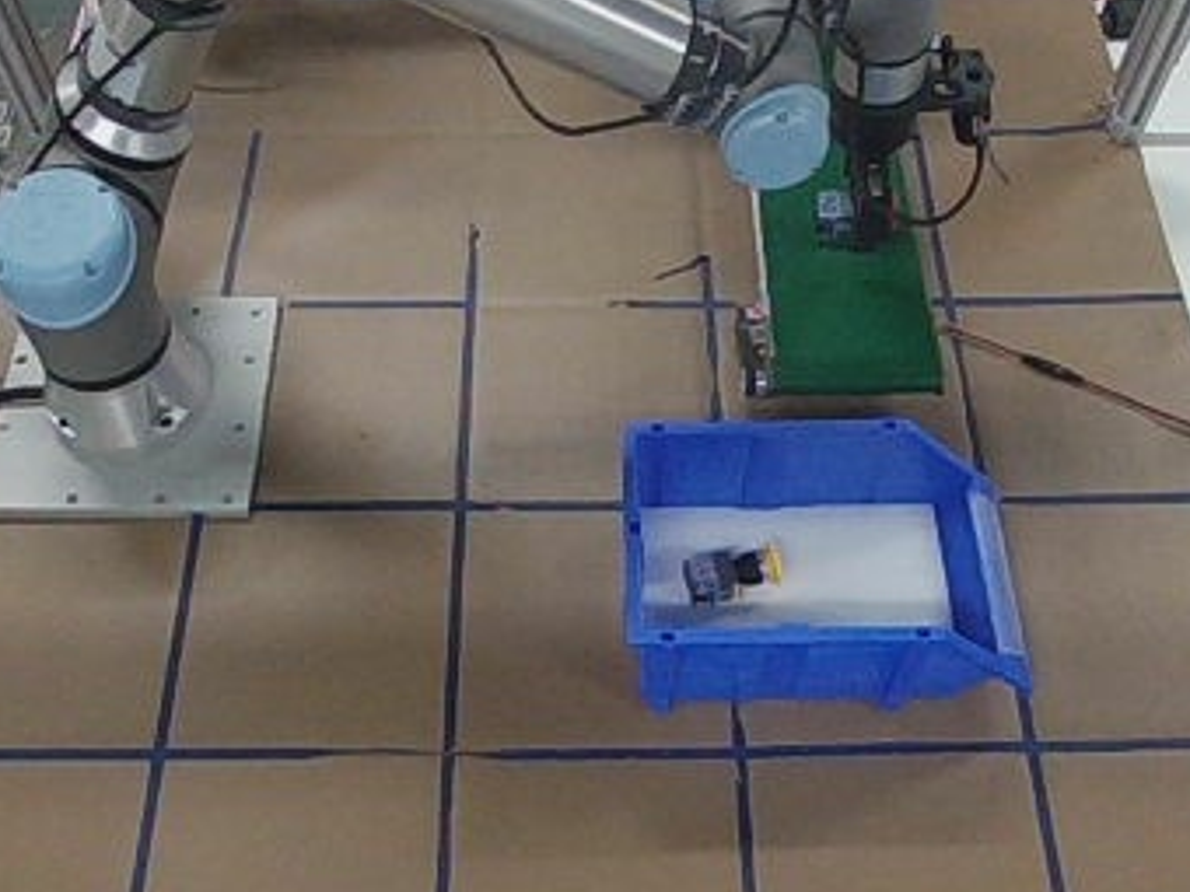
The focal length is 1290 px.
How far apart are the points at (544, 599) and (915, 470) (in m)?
0.337
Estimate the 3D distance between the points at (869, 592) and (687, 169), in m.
0.552
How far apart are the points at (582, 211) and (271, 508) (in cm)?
46.2
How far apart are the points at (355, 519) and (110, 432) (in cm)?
23.4
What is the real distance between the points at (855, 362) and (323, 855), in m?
0.631
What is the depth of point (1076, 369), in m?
1.251
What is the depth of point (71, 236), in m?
1.028
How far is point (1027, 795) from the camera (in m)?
1.039
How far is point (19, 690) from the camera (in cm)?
109.2
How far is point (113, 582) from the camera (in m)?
1.147
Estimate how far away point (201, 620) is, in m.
1.127
